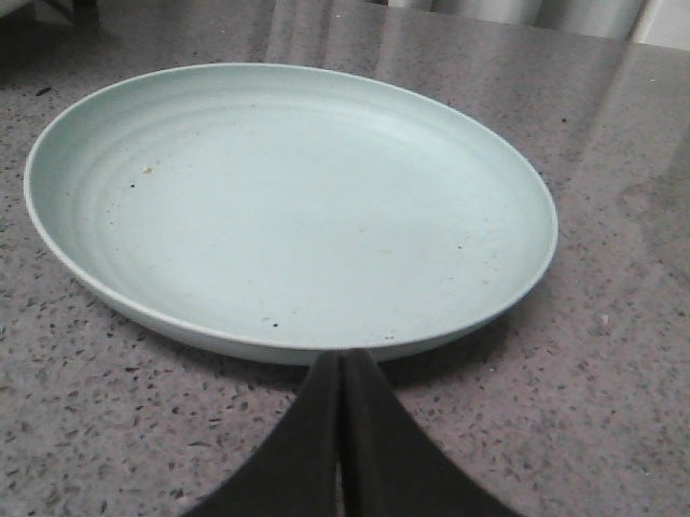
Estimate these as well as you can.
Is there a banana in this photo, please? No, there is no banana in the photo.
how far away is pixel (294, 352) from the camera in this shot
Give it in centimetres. 14.2
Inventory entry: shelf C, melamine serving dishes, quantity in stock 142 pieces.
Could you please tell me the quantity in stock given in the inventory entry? The quantity in stock is 142 pieces.
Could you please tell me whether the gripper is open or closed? The gripper appears to be closed.
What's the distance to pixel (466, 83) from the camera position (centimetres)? 39.4
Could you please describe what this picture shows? A pale green, oval-looking dish with a raised rim sits on a speckled stone-like surface, with dark gripper fingers reaching in from the bottom edge.
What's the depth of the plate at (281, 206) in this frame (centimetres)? 23.1
